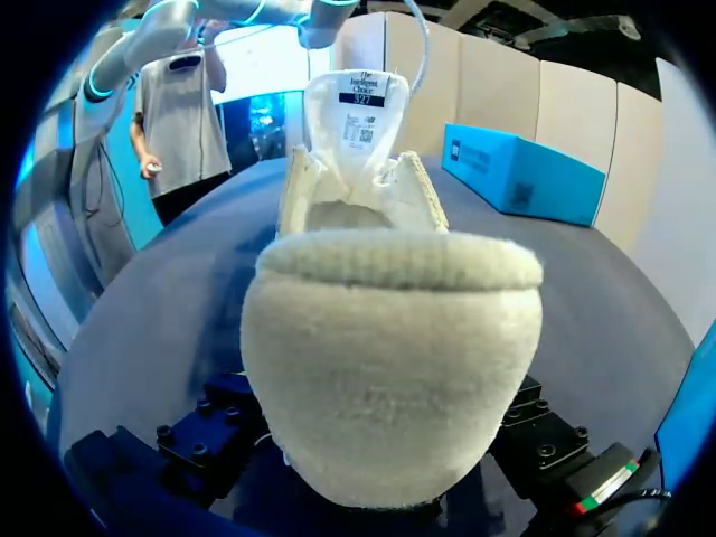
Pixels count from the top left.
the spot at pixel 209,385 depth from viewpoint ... 6 centimeters
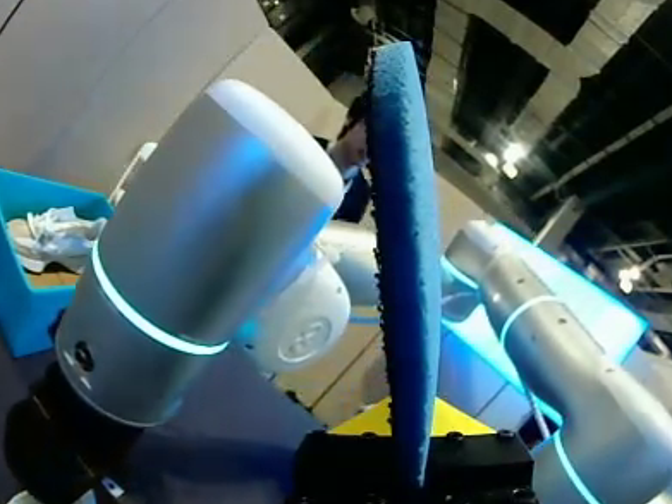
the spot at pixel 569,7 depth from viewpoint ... 254 centimeters
